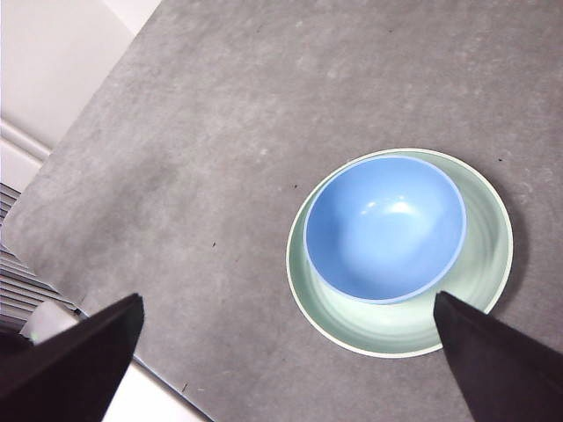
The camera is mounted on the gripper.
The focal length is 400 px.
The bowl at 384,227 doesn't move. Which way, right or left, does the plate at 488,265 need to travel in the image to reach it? left
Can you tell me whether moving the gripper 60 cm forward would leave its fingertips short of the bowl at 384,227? no
